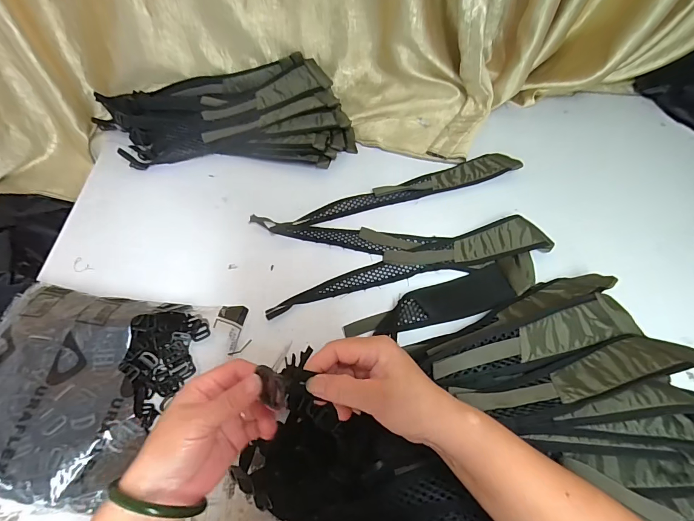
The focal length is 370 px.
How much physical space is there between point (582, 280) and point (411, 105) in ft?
1.758

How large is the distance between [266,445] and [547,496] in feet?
0.965

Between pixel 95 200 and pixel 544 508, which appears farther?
pixel 95 200

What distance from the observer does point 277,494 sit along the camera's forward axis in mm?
393

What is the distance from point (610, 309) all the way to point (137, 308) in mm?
666

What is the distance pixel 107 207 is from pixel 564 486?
816 millimetres

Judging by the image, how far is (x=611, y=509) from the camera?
0.916ft

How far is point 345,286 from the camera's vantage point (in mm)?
606

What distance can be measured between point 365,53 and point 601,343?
74.3 cm

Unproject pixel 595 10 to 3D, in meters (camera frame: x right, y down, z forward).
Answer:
(0.508, -0.511, 0.749)

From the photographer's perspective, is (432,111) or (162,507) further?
(432,111)

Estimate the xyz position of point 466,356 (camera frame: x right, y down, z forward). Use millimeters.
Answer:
(148, 119, 453)

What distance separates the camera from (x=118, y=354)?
50.4 centimetres

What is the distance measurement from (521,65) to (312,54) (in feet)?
1.481

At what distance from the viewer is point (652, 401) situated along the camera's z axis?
387 mm

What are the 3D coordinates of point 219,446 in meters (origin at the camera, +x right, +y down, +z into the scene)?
(-0.107, 0.156, 0.307)

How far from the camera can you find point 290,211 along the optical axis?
0.706 metres

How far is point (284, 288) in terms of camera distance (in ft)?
1.980

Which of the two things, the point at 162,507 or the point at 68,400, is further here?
the point at 68,400

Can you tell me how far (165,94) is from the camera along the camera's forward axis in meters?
0.824

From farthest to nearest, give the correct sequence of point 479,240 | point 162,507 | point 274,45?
point 274,45 → point 479,240 → point 162,507

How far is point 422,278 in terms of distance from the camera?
1.970ft

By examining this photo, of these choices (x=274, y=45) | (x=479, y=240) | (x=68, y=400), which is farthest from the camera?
(x=274, y=45)
